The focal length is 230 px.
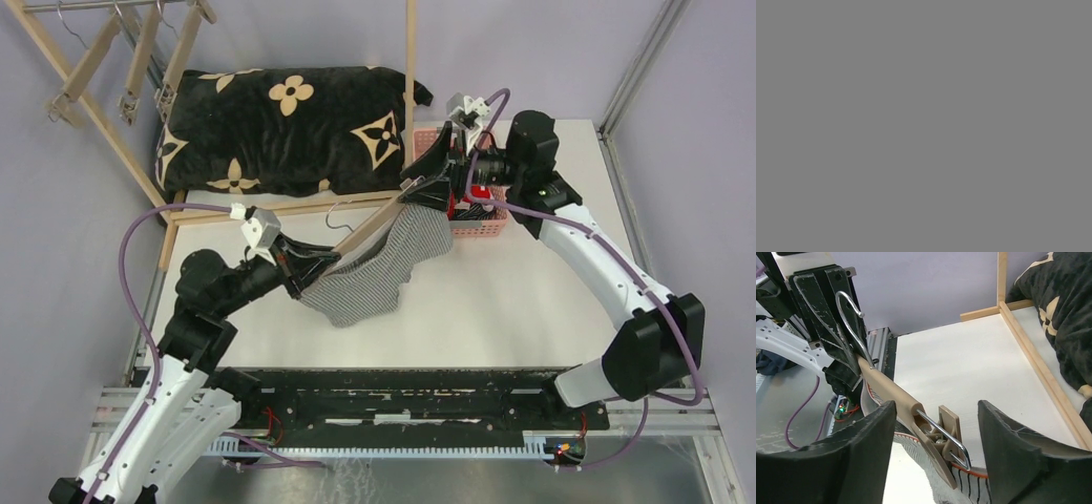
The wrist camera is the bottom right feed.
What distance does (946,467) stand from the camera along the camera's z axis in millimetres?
143

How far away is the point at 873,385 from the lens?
22.7cm

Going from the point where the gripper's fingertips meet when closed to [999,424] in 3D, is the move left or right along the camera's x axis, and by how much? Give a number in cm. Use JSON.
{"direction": "right", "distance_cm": 2.5}

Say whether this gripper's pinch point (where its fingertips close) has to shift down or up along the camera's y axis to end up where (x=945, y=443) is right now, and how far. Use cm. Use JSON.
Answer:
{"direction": "down", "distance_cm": 2.3}

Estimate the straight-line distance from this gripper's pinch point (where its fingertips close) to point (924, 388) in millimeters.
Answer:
473

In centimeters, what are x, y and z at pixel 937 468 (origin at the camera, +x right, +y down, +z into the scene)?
(0.9, 6.2, 15.4)

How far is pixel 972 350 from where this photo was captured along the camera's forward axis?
2.169ft

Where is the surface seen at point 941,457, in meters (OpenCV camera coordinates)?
(0.011, 0.050, 0.141)

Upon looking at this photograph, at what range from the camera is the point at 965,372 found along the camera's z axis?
615mm

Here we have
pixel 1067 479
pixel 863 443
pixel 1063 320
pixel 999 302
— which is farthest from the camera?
pixel 999 302

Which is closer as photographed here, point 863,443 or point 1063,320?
point 863,443

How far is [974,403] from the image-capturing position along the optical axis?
54.6 cm

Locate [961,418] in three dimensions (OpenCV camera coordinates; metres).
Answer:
(0.091, 0.096, 0.530)

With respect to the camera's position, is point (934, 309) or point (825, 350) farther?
point (934, 309)

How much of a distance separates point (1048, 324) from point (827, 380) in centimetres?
58.0

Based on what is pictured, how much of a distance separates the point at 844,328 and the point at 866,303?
0.557 meters

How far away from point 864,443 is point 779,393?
83.6 cm

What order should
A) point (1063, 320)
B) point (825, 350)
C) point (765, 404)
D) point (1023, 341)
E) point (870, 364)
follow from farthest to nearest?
1. point (765, 404)
2. point (1023, 341)
3. point (1063, 320)
4. point (825, 350)
5. point (870, 364)

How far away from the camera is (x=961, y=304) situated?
0.780 meters

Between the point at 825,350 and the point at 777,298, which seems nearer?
the point at 825,350

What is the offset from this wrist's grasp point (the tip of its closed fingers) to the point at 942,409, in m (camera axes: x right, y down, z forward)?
(0.004, 0.003, -0.006)

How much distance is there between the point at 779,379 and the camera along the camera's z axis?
2.739 ft

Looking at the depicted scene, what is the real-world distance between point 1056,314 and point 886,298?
519 mm

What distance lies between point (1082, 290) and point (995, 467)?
505 mm

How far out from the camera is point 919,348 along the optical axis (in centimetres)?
73.3

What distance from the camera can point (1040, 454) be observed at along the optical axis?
0.060m

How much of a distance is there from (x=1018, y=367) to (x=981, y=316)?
245mm
